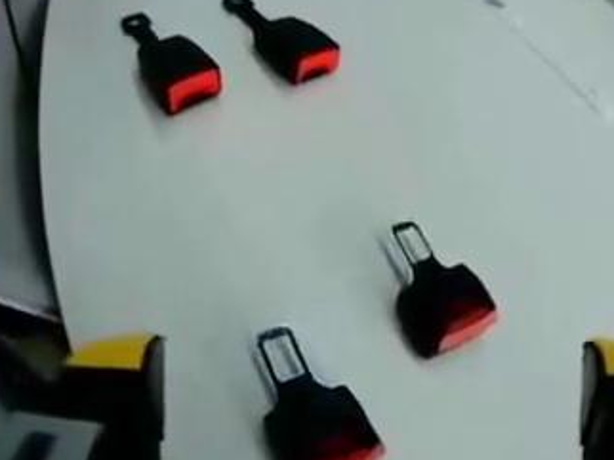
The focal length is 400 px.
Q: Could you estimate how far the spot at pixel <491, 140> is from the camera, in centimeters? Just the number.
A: 32.9
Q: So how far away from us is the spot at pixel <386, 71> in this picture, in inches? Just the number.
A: 13.9
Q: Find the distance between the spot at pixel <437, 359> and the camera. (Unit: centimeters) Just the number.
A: 22.7
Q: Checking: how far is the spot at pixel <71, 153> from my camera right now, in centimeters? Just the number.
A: 25.5
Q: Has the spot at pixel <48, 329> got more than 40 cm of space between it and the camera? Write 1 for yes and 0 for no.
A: 0
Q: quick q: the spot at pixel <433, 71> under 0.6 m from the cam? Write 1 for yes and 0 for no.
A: 1
